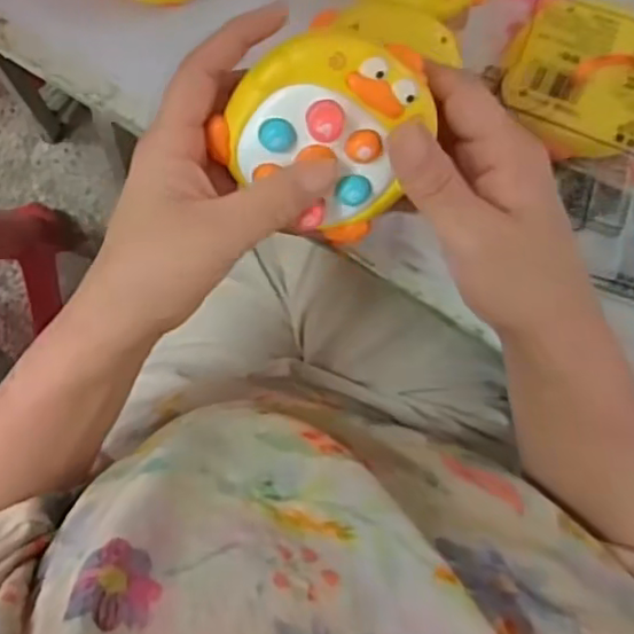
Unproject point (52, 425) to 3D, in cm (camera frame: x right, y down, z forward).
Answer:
(-11.9, 4.9, 31.8)

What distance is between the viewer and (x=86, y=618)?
0.802 feet

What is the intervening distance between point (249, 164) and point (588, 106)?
8.04 inches

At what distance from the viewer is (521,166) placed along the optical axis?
1.007 ft

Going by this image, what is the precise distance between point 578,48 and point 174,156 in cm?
24.4

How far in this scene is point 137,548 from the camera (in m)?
0.28

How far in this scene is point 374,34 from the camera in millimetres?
382

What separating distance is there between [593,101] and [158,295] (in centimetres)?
26.1

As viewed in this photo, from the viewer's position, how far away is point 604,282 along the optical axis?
44.3 centimetres

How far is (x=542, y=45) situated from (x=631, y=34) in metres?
0.04

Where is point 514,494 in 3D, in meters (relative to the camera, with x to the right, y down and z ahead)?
(0.086, 0.078, 0.367)

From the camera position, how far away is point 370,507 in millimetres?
312

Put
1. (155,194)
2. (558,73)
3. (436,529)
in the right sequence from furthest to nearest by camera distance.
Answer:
(558,73), (436,529), (155,194)

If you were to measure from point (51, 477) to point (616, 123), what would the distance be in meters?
0.34

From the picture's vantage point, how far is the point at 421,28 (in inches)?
15.33

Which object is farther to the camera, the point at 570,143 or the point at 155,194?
the point at 570,143

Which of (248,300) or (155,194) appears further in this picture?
(248,300)

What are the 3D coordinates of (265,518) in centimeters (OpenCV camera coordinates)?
(-2.4, 8.2, 31.5)

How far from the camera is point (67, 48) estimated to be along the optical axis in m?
0.39

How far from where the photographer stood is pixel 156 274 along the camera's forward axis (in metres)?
0.29

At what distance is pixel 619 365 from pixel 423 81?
14.9 cm

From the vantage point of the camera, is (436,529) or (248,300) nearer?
(436,529)

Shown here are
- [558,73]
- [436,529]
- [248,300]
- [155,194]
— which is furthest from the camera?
[248,300]
